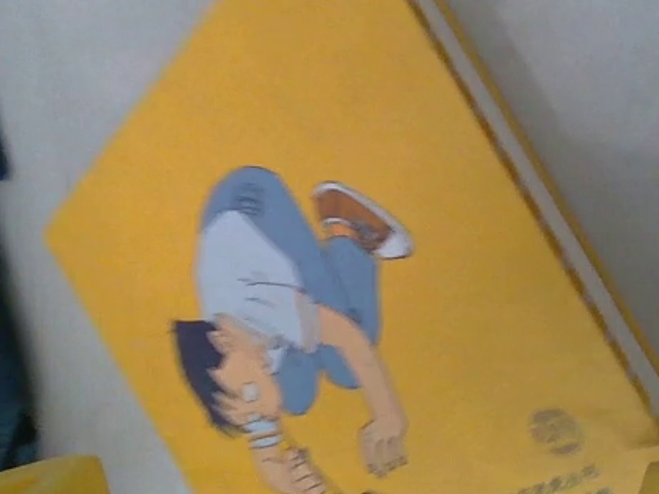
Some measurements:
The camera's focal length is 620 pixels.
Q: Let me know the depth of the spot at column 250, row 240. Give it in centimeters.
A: Roughly 14.1 centimeters.
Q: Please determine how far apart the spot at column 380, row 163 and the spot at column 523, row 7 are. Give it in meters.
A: Roughly 0.039 meters.
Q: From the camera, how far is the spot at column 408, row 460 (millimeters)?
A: Roughly 134 millimeters.
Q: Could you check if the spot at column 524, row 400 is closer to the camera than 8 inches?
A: Yes.
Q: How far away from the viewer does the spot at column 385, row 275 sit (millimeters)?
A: Roughly 122 millimeters.
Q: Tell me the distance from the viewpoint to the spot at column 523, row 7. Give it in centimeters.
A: Roughly 11.3 centimeters.
